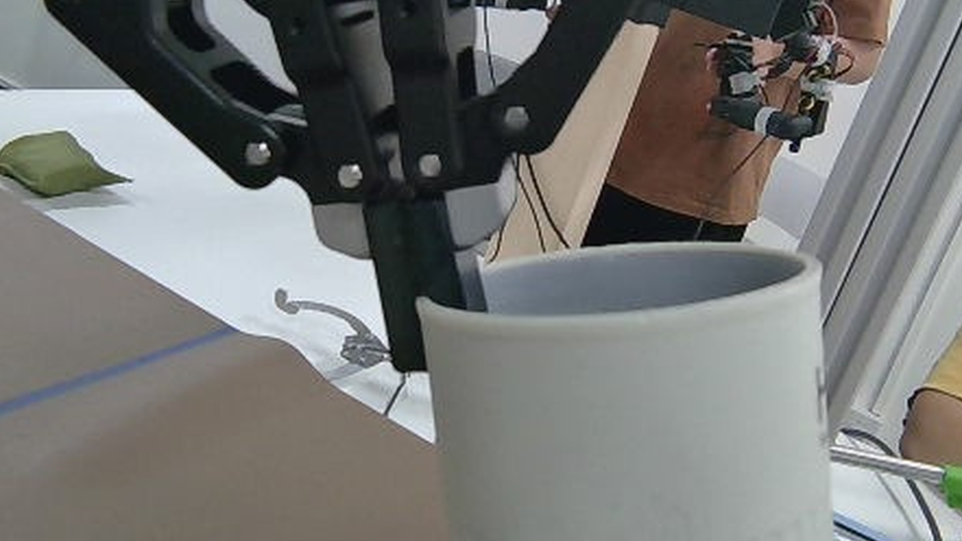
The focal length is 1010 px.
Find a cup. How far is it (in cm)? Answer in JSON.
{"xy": [631, 433], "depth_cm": 16.7}
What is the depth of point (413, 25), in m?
0.182
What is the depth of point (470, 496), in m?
0.183
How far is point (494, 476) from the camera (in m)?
0.178
